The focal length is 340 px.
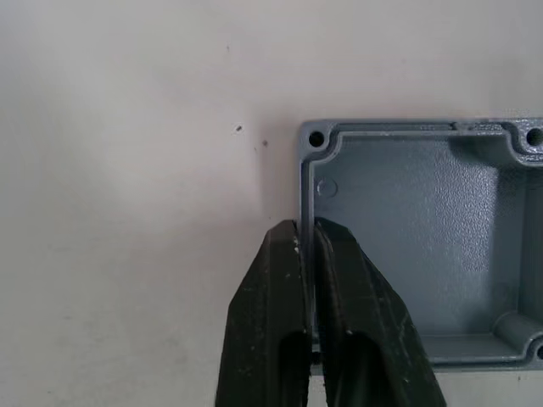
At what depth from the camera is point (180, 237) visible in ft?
0.336

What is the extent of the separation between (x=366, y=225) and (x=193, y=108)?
62 mm

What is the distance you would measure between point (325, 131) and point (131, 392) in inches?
3.94

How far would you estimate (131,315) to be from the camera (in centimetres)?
10.4

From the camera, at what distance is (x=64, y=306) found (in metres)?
0.102

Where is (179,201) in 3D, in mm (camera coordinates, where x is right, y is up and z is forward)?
(-28, 0, 102)

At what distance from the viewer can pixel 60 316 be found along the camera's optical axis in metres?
0.103

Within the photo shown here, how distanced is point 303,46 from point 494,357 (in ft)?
0.336

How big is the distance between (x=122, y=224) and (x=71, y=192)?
0.018 metres

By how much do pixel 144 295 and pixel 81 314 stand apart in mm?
20

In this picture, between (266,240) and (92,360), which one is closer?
(266,240)

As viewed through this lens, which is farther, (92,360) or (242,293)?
(92,360)

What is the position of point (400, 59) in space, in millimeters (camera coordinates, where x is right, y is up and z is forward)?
(38, 42, 98)

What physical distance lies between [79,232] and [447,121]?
109 mm

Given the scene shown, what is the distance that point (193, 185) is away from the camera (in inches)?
3.99

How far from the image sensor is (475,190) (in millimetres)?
97

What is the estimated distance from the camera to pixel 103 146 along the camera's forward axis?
3.91 inches

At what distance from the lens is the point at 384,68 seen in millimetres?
98

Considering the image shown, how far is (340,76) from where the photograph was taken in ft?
0.319

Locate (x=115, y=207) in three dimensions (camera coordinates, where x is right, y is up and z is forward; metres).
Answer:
(-0.047, -0.002, 0.101)

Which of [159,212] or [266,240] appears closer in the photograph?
[266,240]
